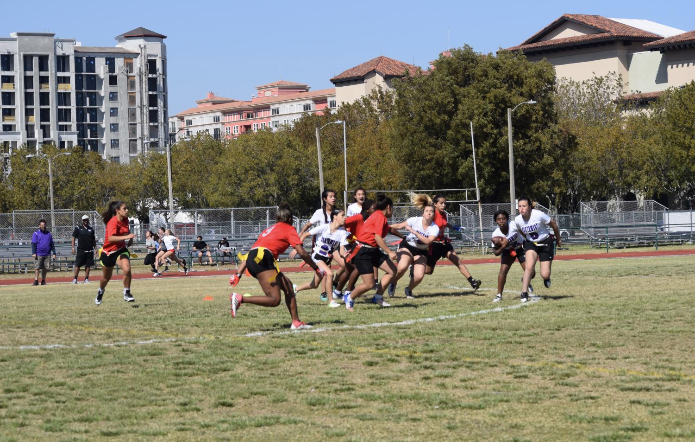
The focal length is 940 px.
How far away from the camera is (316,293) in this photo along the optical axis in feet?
61.6

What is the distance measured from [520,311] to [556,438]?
25.3 feet

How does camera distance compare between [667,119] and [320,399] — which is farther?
[667,119]

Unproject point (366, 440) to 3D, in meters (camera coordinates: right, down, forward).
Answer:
(0.13, 1.50, 6.40)

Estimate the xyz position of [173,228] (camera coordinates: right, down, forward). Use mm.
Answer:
(-7730, 350, 41625)

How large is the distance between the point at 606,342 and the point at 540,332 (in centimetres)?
113

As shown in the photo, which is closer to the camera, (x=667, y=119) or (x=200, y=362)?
(x=200, y=362)

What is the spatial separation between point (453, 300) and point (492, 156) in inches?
1600

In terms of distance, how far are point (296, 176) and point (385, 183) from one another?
9025mm

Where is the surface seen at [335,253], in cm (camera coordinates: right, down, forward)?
(-20, 56, 1582)

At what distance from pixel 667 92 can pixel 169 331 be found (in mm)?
61405

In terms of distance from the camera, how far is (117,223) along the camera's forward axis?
16109mm

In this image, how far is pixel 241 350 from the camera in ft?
34.7

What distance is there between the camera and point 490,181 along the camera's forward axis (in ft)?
186

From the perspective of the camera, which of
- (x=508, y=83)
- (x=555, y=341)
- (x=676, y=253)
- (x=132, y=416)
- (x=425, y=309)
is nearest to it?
(x=132, y=416)

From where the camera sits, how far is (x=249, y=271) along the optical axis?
12.0 m

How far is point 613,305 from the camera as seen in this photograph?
14.5 m

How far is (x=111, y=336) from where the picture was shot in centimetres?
1215

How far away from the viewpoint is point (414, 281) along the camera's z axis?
16406 mm

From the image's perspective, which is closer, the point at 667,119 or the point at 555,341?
the point at 555,341

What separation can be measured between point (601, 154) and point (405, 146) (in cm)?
1605

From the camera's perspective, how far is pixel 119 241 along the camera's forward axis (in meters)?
16.2

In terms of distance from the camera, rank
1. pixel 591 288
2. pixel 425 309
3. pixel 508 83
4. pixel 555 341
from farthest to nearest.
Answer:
pixel 508 83 → pixel 591 288 → pixel 425 309 → pixel 555 341
